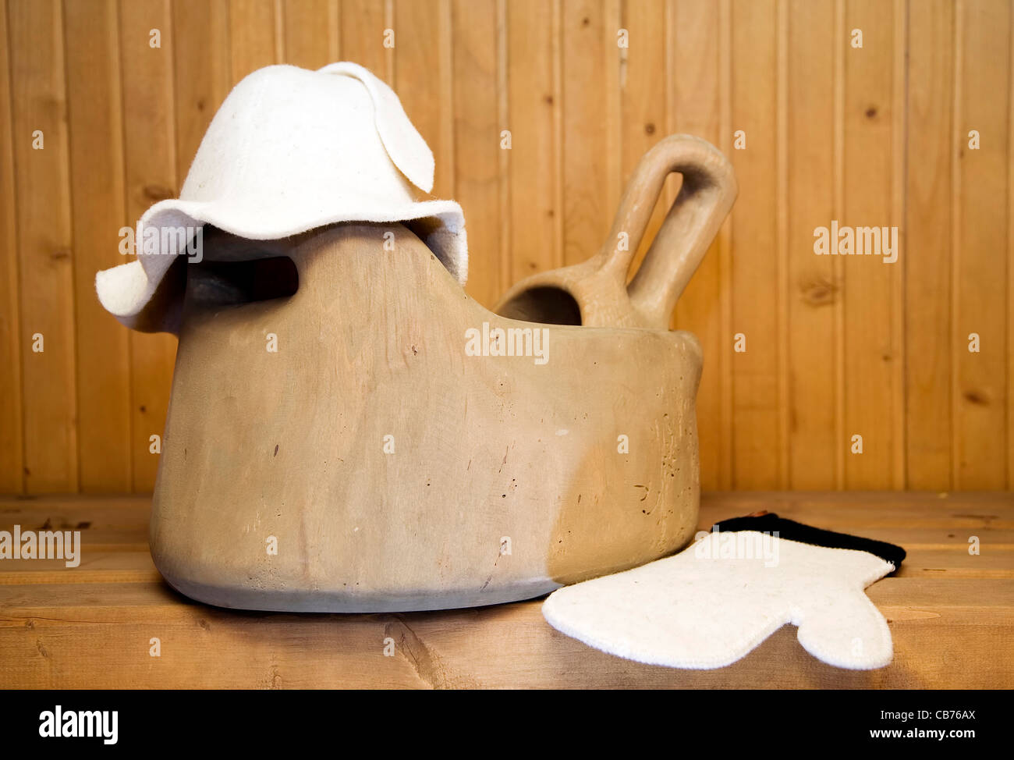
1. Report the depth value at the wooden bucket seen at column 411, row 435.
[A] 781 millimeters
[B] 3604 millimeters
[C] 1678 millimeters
[A]
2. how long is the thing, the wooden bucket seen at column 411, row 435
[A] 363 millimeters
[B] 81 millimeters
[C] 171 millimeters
[A]
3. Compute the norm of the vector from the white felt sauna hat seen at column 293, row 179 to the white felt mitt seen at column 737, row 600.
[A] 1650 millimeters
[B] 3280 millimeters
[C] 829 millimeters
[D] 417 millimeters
[D]
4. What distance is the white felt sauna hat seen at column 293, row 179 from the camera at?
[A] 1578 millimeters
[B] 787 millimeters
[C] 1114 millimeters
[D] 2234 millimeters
[B]
